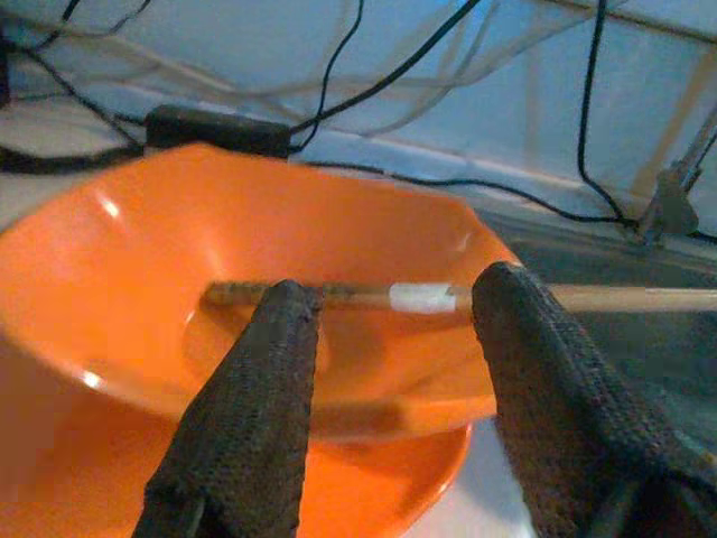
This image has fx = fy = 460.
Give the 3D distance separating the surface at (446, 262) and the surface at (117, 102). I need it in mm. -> 409 millimeters
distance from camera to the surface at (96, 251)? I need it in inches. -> 7.2 inches
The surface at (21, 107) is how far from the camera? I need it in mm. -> 431 millimeters
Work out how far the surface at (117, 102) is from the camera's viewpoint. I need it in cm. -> 45.1 centimeters
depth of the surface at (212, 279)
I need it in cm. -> 22.9 centimeters
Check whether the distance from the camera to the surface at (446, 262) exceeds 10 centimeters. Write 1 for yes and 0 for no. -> 1
